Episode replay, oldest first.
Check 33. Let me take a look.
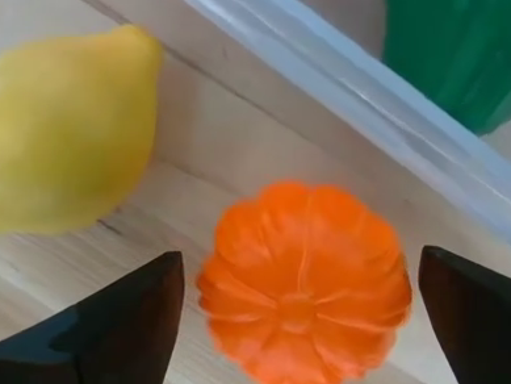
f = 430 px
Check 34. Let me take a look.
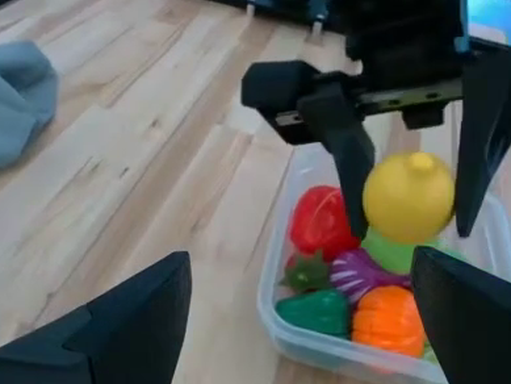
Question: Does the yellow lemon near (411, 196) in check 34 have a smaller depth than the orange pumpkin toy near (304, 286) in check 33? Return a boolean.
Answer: False

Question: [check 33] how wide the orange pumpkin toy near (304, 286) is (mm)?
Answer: 47

